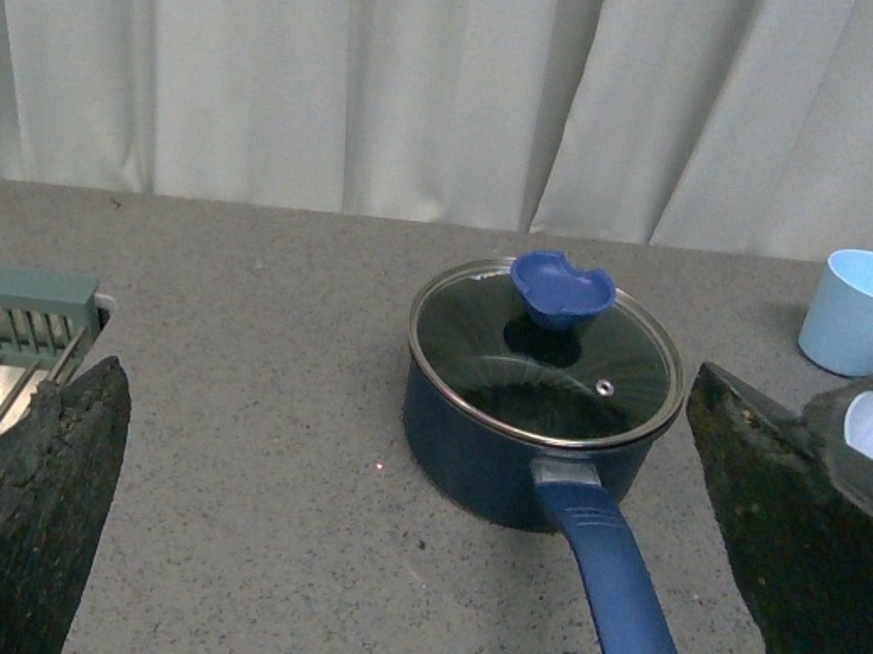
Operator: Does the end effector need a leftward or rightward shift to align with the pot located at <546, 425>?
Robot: Going by the photo, right.
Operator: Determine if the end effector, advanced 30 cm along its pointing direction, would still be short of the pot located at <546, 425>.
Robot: no
